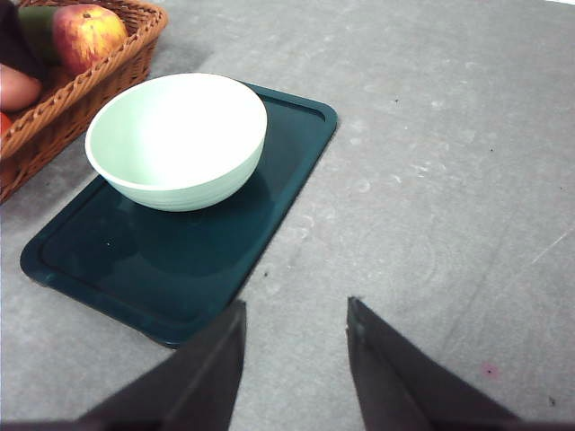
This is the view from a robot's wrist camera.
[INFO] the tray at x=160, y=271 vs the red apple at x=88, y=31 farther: The red apple
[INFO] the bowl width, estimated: 12.1 cm
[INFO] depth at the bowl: 34.8 cm
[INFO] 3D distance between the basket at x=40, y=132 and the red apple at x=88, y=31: 10.6 cm
